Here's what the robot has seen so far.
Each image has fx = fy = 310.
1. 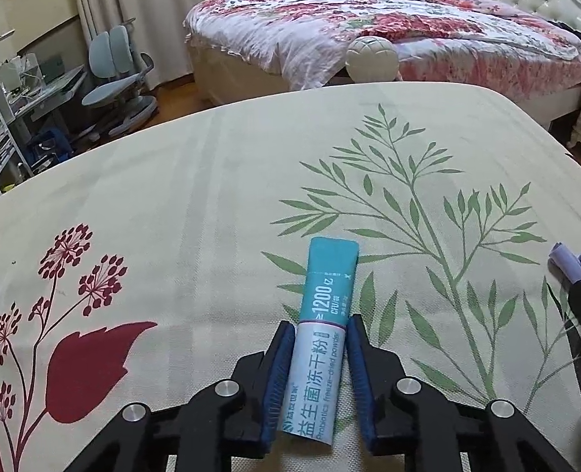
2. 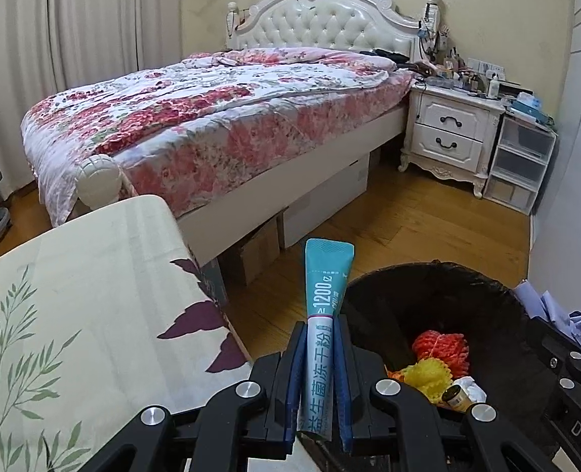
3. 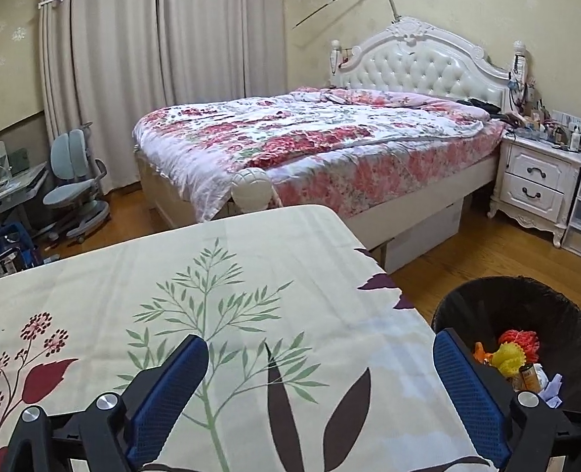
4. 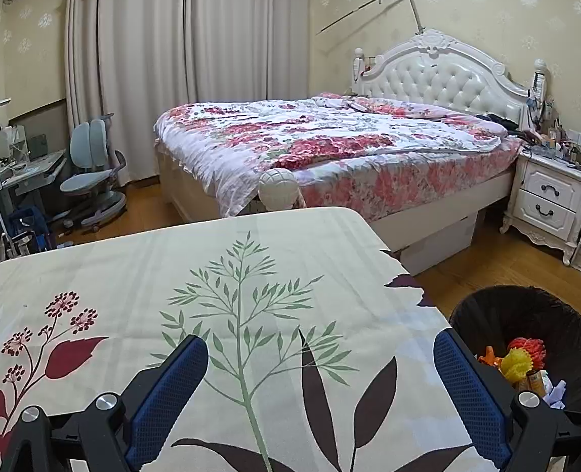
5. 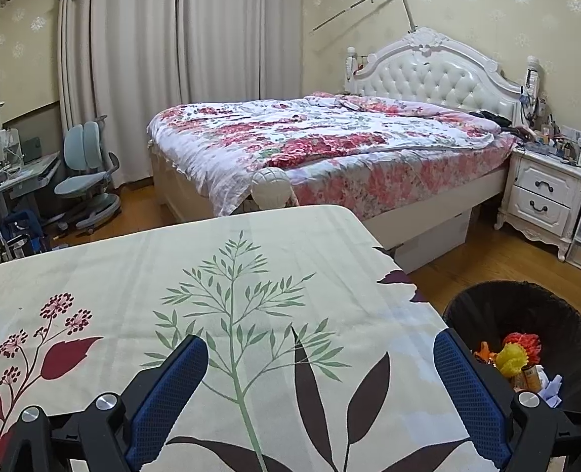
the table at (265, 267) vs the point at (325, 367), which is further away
The farther one is the table at (265, 267).
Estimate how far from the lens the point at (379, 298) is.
About 314 mm from the camera.
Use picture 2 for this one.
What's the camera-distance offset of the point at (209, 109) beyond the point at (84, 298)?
496 mm, approximately.
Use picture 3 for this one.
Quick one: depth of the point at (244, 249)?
Approximately 402 mm.
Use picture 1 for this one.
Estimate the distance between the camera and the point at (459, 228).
Around 152 mm.
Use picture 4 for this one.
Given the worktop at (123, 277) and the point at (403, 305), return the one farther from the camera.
The worktop at (123, 277), by depth.
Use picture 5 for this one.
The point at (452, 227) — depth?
Estimated at 1414 mm.
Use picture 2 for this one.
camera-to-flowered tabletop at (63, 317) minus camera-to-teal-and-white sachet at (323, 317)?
Just about 78 mm.
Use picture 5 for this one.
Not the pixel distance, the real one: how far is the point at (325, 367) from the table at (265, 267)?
About 161 mm, straight-line.
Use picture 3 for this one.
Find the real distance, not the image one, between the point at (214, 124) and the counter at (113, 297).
About 1158 mm, straight-line.
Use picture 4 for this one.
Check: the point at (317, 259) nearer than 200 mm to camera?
no
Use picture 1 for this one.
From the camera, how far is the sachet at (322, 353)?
Depth: 109 mm.
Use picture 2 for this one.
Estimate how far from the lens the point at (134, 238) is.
That's 283 mm.
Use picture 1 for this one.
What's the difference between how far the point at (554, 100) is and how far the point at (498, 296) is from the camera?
Close to 750 mm.
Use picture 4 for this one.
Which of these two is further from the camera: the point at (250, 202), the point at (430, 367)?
That's the point at (250, 202).
